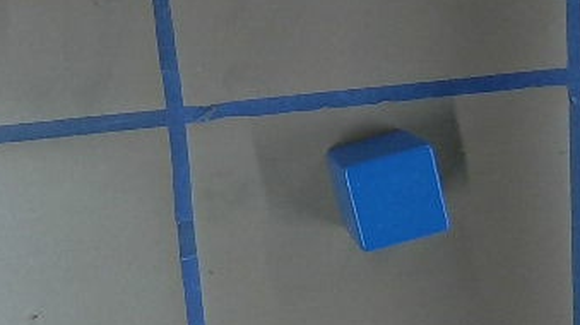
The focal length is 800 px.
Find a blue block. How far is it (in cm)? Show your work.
Pixel: (387, 187)
Endpoints: (376, 137), (402, 242)
Size in pixels = √((402 - 376)² + (242 - 137)²) = 108 px
Physical size ≈ 6.0 cm
Distance = focal length × physical size / size in pixels = 800 × 6.0 / 108 = 44.4 cm
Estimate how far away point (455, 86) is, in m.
0.464
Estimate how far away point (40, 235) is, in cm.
45.7
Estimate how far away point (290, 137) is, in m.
0.461
